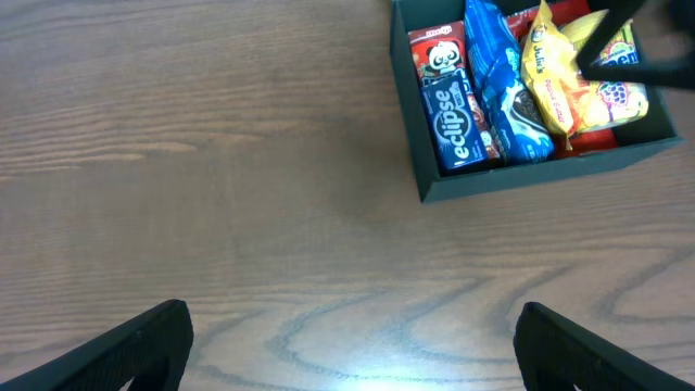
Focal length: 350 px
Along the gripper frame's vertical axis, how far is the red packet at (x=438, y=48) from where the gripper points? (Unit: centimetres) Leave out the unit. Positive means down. -5.2
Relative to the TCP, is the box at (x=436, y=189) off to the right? yep
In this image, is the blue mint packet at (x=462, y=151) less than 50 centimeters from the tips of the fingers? yep
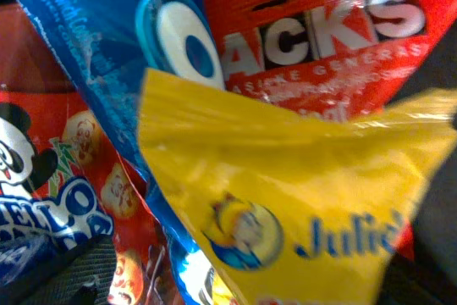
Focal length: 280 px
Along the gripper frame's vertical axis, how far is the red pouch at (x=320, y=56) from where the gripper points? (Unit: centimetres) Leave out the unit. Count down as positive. -6.1
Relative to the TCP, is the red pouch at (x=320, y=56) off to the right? yep
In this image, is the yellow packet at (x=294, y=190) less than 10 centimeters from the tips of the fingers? yep
